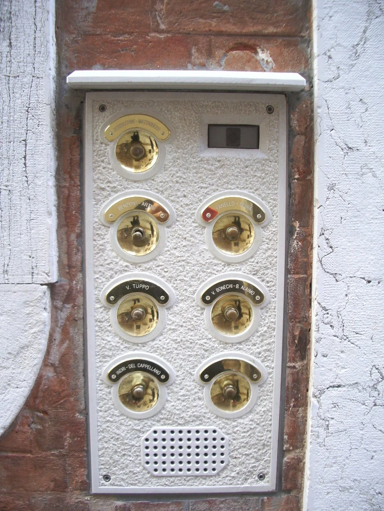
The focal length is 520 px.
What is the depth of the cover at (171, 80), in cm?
66.3
